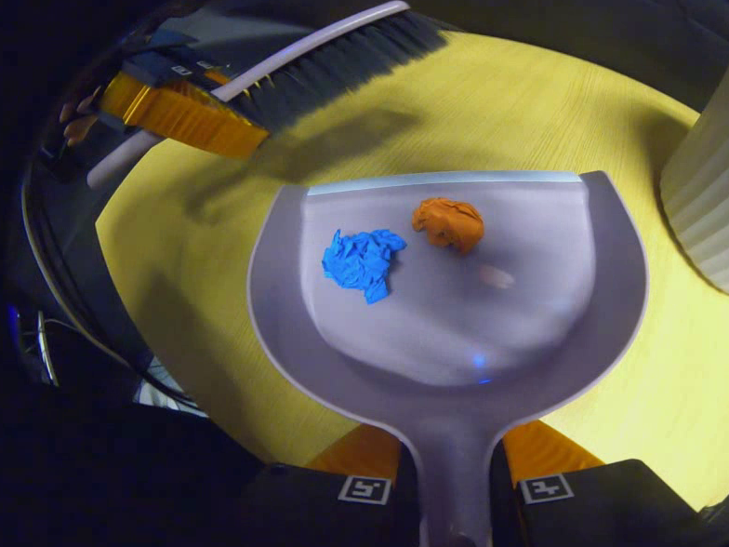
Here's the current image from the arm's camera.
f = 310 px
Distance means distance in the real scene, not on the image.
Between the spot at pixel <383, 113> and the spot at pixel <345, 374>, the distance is 24.8 cm.
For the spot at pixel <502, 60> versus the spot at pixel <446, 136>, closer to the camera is the spot at pixel <446, 136>.
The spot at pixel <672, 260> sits 10.9 cm from the camera.
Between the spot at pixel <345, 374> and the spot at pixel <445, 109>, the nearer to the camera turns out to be the spot at pixel <345, 374>.
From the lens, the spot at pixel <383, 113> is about 24.3 cm away.
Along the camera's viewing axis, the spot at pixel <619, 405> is 9.7 cm out.
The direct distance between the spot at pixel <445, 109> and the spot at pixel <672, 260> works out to 22.9 cm.
